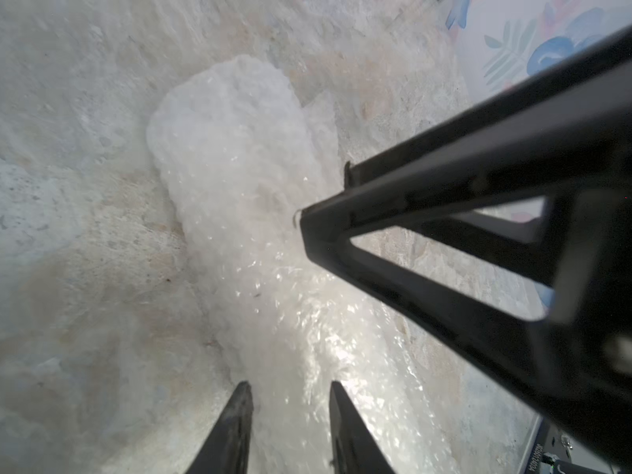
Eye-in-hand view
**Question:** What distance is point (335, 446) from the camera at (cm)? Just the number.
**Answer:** 8.1

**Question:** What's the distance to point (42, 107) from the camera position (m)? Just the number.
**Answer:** 0.114

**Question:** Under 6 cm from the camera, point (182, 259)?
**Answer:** No.

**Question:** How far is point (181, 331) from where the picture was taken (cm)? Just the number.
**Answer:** 13.0

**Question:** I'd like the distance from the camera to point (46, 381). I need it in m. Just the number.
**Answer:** 0.095

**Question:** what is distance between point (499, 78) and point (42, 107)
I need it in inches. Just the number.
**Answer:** 28.9

